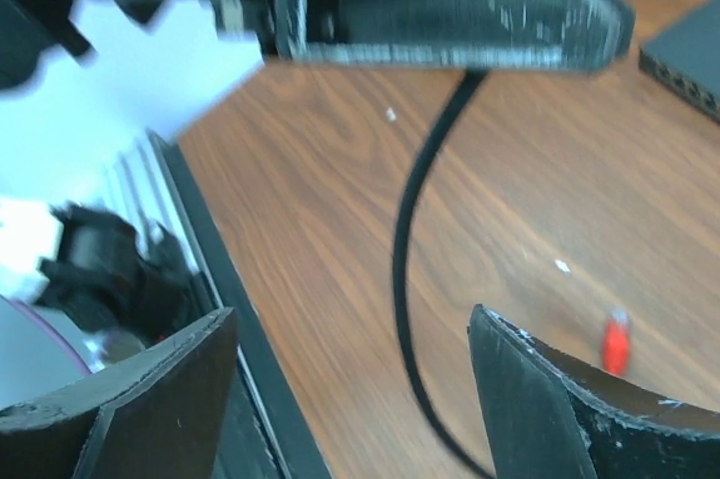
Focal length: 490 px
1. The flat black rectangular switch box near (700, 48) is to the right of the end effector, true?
yep
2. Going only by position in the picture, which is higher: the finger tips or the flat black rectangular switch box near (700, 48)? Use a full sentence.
In the picture, the flat black rectangular switch box near (700, 48) appears higher than the finger tips.
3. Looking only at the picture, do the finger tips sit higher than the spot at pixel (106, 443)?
Yep.
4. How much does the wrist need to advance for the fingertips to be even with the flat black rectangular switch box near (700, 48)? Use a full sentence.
Moving straight along its axis, the tool tip reaches the level of the flat black rectangular switch box near (700, 48) after 264 mm.
